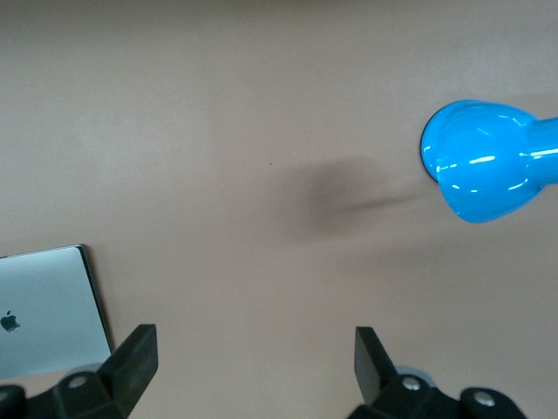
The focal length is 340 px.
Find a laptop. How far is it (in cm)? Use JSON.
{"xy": [53, 326], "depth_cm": 57.1}
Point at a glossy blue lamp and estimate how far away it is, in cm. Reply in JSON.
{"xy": [491, 154], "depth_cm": 28.9}
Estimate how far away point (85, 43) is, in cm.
51.0
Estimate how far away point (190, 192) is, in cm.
54.5
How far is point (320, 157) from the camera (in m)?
0.538
